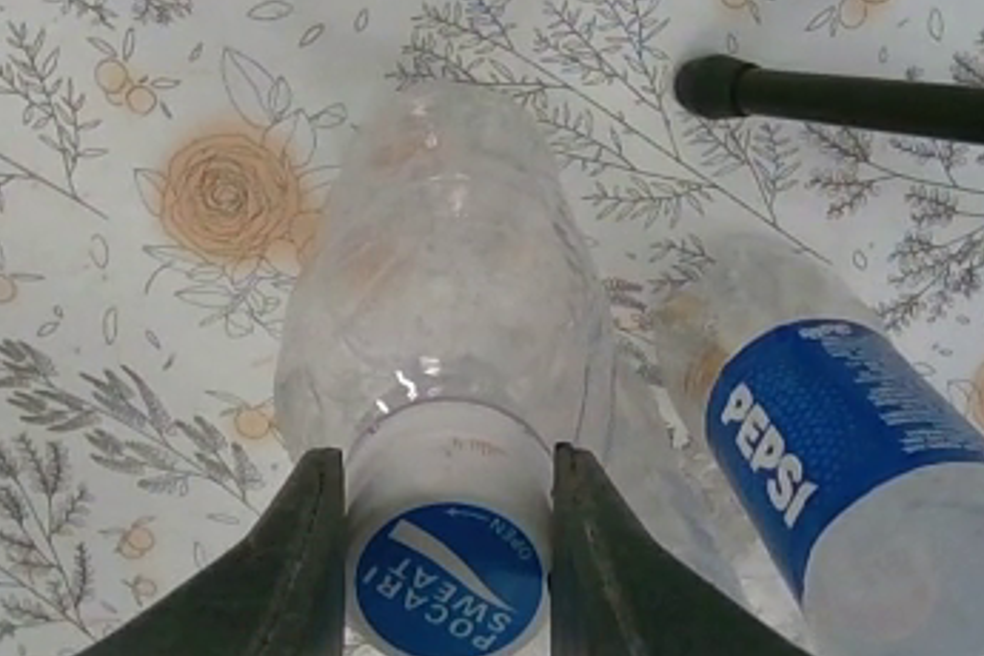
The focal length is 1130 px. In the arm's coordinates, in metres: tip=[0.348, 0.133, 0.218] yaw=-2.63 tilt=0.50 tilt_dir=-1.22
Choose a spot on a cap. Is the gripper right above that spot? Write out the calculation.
Cap: at (446, 477)
Where the gripper would land: (458, 470)
Gap right in the image ≈ -0.002 m
Gap up in the image ≈ 0.008 m
Image right, in the arm's axes = (cos(yaw), sin(yaw)) = (cos(-2.63), sin(-2.63)) = (-0.872, -0.490)
Image up, in the arm's axes = (-sin(yaw), cos(yaw)) = (0.490, -0.872)
Move = gap right × image right + gap up × image up = -0.002 × (-0.872, -0.490) + 0.008 × (0.490, -0.872) = (0.006, -0.006) m
New position = tip + move = (0.348, 0.133) + (0.006, -0.006) = (0.354, 0.127) m
Length of the move = √(0.006² + (-0.006)²) = 0.008 m
Lined up (within 0.02 m)? 0.008 < 0.02, so yes
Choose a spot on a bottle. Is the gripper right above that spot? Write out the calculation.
Bottle: at (934, 569)
Where the gripper would land: (458, 470)
Gap right in the image ≈ 0.095 m
Gap up in the image ≈ -0.050 m
Image right, in the arm's axes = (cos(yaw), sin(yaw)) = (cos(-2.63), sin(-2.63)) = (-0.872, -0.490)
Image up, in the arm's axes = (-sin(yaw), cos(yaw)) = (0.490, -0.872)
Move = gap right × image right + gap up × image up = 0.095 × (-0.872, -0.490) + (-0.050) × (0.490, -0.872) = (-0.107, -0.003) m
New position = tip + move = (0.348, 0.133) + (-0.107, -0.003) = (0.241, 0.130) m
Length of the move = √((-0.107)² + (-0.003)²) = 0.107 m
Lined up (within 0.02 m)? 0.107 ≥ 0.02, so no
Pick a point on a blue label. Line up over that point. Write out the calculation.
Blue label: at (825, 414)
Where the gripper would land: (458, 470)
Gap right in the image ≈ 0.093 m
Gap up in the image ≈ -0.043 m, ignoring height (the point only appears above the landing spot because of the viewpoint)
Image right, in the arm's axes = (cos(yaw), sin(yaw)) = (cos(-2.63), sin(-2.63)) = (-0.872, -0.490)
Image up, in the arm's axes = (-sin(yaw), cos(yaw)) = (0.490, -0.872)
Move = gap right × image right + gap up × image up = 0.093 × (-0.872, -0.490) + (-0.043) × (0.490, -0.872) = (-0.102, -0.008) m
New position = tip + move = (0.348, 0.133) + (-0.102, -0.008) = (0.246, 0.125) m
Length of the move = √((-0.102)² + (-0.008)²) = 0.102 m
Lined up before the move (within 0.02 m)? 0.102 ≥ 0.02, so no
